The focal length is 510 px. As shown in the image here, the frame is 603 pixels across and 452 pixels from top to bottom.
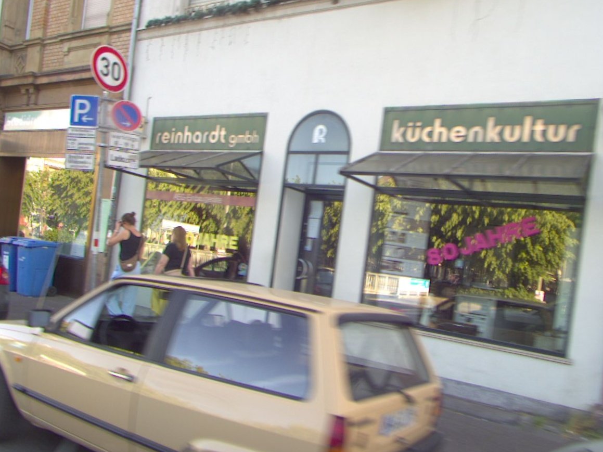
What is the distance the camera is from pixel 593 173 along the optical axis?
18.4 ft

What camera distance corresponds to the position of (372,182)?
7.17 m

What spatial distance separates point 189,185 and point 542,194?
6.67m

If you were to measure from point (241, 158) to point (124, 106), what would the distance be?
68.2 inches

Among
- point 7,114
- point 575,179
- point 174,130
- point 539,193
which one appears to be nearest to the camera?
point 575,179

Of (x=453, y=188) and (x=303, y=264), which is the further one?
(x=303, y=264)

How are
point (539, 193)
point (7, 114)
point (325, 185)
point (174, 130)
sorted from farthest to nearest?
point (7, 114) > point (174, 130) > point (325, 185) > point (539, 193)

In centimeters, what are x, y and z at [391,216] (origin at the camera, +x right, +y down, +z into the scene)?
(126, -12, 713)

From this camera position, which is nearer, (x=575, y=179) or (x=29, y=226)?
(x=575, y=179)

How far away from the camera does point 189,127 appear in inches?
368

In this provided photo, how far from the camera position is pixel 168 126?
9.65 m

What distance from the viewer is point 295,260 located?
8407mm

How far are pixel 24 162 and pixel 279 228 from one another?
331 inches

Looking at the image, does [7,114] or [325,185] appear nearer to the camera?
[325,185]

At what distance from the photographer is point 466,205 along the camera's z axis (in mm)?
9211

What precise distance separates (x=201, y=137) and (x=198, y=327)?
205 inches

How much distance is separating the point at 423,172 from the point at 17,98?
10793mm

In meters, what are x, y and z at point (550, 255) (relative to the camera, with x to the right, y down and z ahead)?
(5.42, 0.61, 10.80)

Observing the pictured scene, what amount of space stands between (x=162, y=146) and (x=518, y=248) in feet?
25.5

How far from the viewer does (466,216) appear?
35.6 feet

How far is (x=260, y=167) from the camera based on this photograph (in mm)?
8143

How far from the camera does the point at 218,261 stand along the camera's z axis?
1108cm

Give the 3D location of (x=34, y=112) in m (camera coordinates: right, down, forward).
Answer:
(-5.93, -2.41, 12.11)
